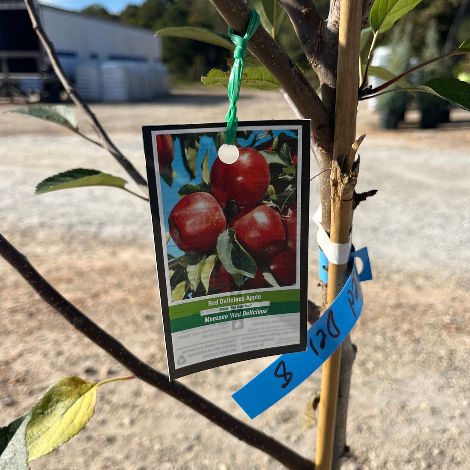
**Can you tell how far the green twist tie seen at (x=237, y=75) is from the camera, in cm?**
Roughly 39.1 cm

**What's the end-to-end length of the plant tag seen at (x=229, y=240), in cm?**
Roughly 14.6 cm

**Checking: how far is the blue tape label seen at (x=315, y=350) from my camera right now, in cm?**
Roughly 46.1 cm

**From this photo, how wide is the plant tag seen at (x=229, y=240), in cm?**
Roughly 9.3 cm

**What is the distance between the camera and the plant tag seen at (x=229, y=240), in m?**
Roughly 0.419 m

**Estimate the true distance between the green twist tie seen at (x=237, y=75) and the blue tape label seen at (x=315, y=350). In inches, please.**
Roughly 7.5 in

